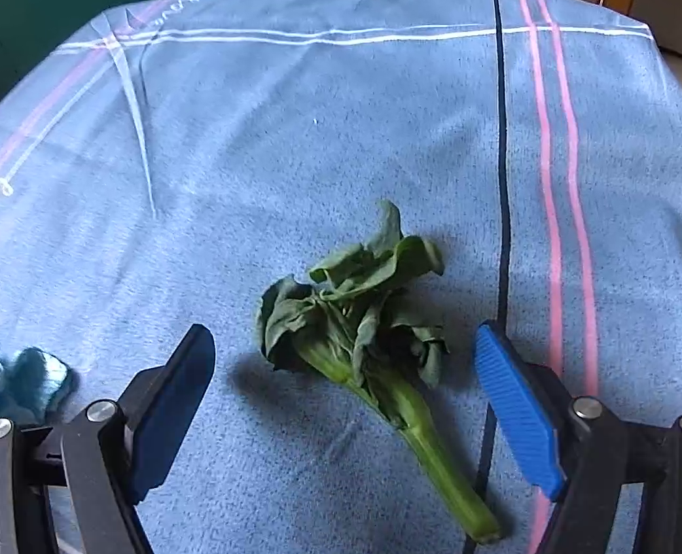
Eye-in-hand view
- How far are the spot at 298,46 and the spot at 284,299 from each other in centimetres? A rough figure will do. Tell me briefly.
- It comes to 19 centimetres.
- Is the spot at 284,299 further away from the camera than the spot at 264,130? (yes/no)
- no
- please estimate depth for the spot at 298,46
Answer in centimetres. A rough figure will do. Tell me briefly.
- 23 centimetres, roughly.
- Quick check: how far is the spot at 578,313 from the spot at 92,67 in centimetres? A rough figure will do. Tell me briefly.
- About 37 centimetres, straight-line.
